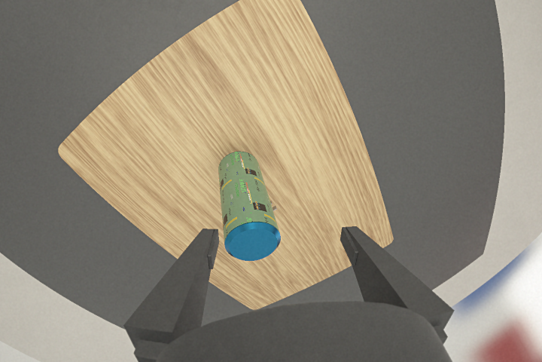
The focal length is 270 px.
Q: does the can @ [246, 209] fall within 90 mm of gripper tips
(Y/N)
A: N.
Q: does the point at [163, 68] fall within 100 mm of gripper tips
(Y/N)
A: N.
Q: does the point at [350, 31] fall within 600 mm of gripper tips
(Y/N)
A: Y.
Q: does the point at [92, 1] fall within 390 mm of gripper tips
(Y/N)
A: Y.
